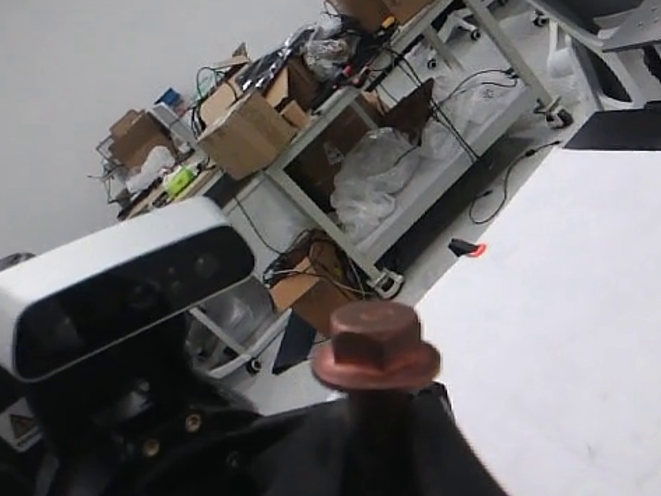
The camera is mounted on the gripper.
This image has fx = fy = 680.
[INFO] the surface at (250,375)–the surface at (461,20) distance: 2.1 meters
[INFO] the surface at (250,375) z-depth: 2.7 meters
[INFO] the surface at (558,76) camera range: 1.5 meters
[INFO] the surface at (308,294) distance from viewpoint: 2.4 meters
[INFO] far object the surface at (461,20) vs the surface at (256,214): the surface at (461,20)
